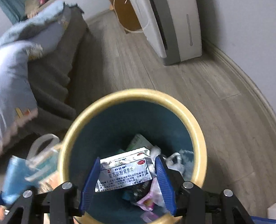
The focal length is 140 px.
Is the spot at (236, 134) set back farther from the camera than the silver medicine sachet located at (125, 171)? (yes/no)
Yes
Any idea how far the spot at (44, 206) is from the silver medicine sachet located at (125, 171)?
74 millimetres
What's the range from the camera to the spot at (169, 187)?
74 millimetres
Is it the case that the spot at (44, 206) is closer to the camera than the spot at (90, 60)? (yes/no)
Yes
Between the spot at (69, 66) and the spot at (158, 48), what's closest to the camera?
The spot at (158, 48)
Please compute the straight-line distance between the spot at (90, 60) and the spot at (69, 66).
299 millimetres
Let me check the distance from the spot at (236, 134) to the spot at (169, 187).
464 millimetres
